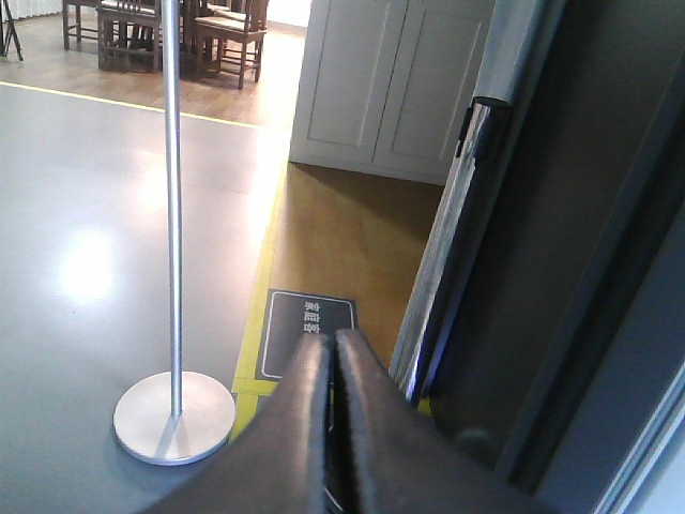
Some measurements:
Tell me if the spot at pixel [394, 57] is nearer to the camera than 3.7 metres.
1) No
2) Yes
2
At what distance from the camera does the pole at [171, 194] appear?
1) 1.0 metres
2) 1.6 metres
1
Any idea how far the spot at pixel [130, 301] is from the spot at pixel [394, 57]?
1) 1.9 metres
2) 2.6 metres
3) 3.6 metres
1
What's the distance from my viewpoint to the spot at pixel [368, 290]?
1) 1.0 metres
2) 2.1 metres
2
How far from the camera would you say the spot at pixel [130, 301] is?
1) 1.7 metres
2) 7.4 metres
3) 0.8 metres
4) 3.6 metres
1
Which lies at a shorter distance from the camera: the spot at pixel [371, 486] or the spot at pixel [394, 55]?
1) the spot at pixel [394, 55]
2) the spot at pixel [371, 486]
2
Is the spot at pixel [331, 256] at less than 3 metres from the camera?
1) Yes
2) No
1
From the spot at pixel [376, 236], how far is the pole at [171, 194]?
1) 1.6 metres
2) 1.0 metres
1
